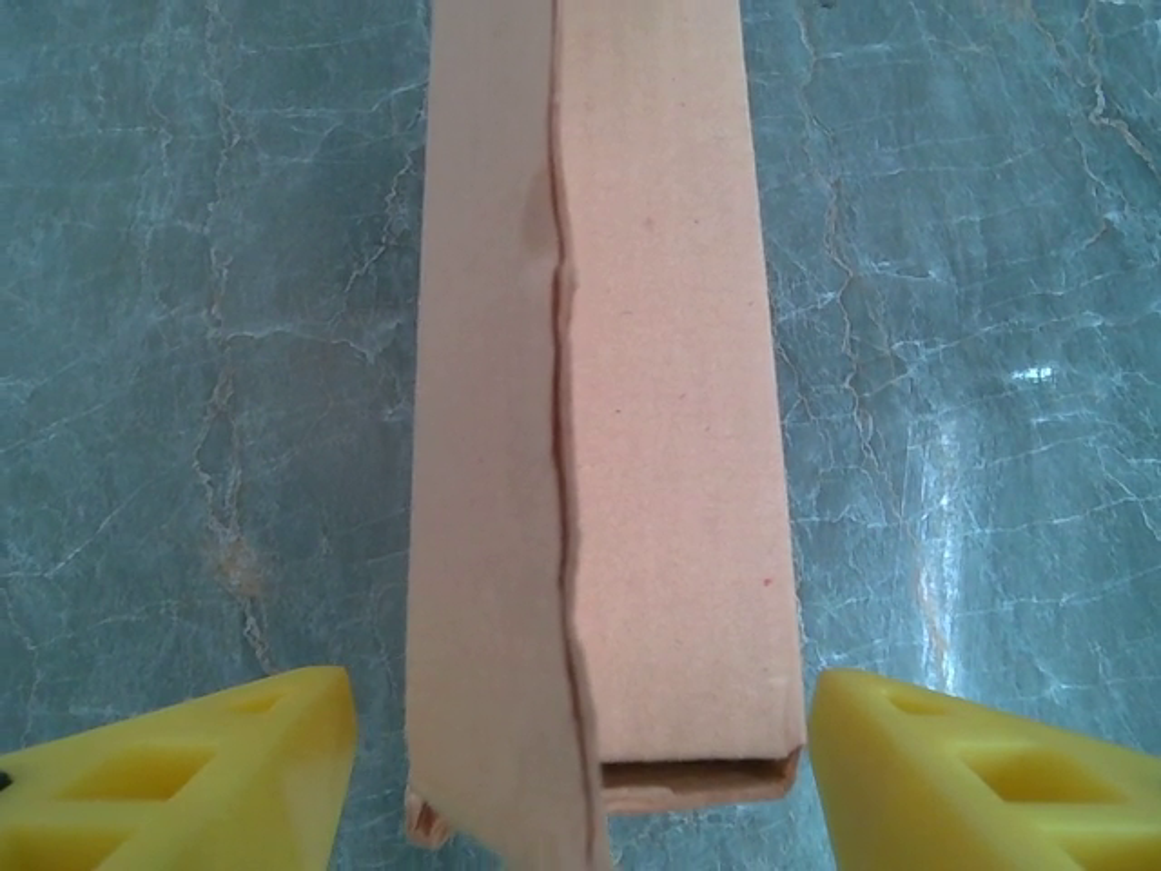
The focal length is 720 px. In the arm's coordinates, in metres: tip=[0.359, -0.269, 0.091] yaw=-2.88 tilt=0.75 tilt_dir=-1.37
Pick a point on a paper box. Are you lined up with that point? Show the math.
Paper box: at (635, 400)
Where the gripper would land if lowered straight down: (580, 701)
Error right in the picture ≈ 0.007 m
Error up in the picture ≈ 0.037 m
Picture right, in the arm's axes = (cos(yaw), sin(yaw)) = (cos(-2.88), sin(-2.88)) = (-0.966, -0.259)
Picture up, in the arm's axes = (-sin(yaw), cos(yaw)) = (0.259, -0.966)
Move = error right * picture right + error up * picture up = 0.007 * (-0.966, -0.259) + 0.037 * (0.259, -0.966) = (0.003, -0.038) m
Target = tip + move = (0.359, -0.269) + (0.003, -0.038) = (0.362, -0.307) m
Distance to move = sqrt(0.003^2 + (-0.038)^2) = 0.038 m
Lined up (within 0.02 m)? 0.038 >= 0.02, so no
